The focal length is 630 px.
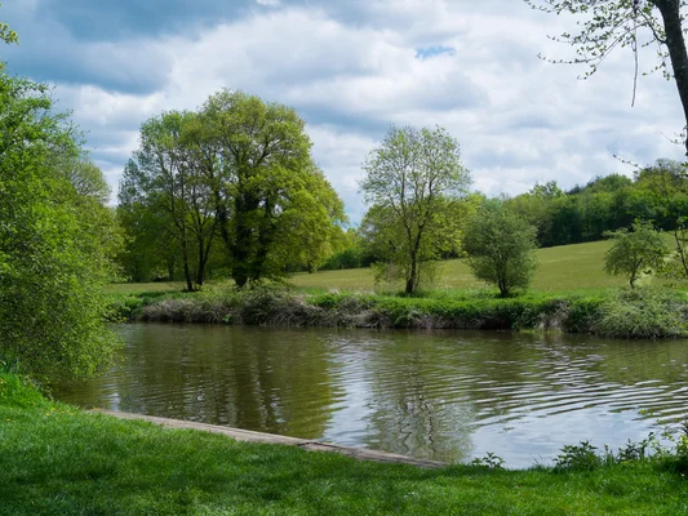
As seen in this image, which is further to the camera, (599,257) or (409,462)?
(599,257)

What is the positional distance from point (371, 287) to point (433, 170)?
9043mm

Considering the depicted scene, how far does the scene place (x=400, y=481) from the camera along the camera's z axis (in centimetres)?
631

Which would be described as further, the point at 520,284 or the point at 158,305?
the point at 158,305

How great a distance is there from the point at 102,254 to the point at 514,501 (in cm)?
1331

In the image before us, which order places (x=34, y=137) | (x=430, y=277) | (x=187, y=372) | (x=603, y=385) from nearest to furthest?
(x=34, y=137) → (x=603, y=385) → (x=187, y=372) → (x=430, y=277)

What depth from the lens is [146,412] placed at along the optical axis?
1341cm

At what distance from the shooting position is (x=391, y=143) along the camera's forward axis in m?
39.9

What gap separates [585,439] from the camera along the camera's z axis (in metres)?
10.5

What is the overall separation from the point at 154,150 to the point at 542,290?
97.2ft

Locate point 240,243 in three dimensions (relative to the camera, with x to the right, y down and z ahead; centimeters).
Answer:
(-688, -99, 4183)

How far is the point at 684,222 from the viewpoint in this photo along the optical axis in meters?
6.59

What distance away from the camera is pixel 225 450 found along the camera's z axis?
7428 millimetres

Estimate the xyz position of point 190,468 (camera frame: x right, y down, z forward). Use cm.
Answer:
(-156, 215, 641)

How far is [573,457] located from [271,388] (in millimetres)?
10034

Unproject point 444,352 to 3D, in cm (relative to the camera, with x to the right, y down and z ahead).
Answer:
(359, 338, 2225)

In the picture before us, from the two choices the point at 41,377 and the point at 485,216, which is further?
the point at 485,216

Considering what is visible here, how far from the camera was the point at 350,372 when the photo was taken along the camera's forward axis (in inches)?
729

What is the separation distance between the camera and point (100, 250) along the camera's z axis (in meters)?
15.4

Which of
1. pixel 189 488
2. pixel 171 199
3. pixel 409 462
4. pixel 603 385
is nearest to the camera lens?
pixel 189 488

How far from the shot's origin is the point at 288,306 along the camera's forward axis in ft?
117

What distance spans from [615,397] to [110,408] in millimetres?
11158

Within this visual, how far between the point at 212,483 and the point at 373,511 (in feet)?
5.42
